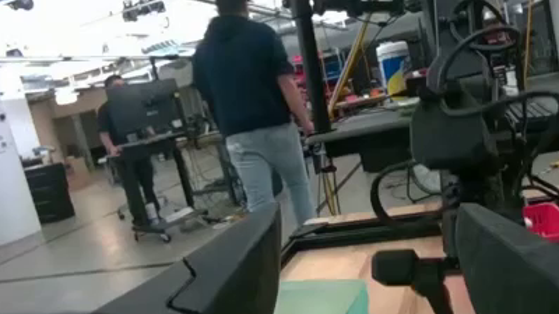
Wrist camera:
Note to self: check how much farther the spot at pixel (208, 7) is from the camera than the spot at pixel (467, 249). [centimetres] Round it. Return JSON.
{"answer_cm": 483}
The spot at pixel (236, 43) is how far from the camera (centimetres)? Round it. Return JSON.
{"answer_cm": 202}
Depth of the spot at pixel (480, 133) from the viewer (centimetres)? Round it. Return JSON.
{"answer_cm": 34}
Please estimate how far the spot at pixel (208, 7) lies from the spot at pixel (463, 240). [centimetres] Round it. Return JSON.
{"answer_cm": 516}
Has the spot at pixel (463, 240) got more than 20 centimeters of space between it and the camera? Return JSON.
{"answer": false}
camera to the spot at pixel (397, 229) longer than camera to the spot at pixel (425, 275)? Return JSON.
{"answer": true}
what's the real distance the spot at pixel (467, 249) to the spot at pixel (480, 133)
[centimetres] Round it. Return JSON.
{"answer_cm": 27}
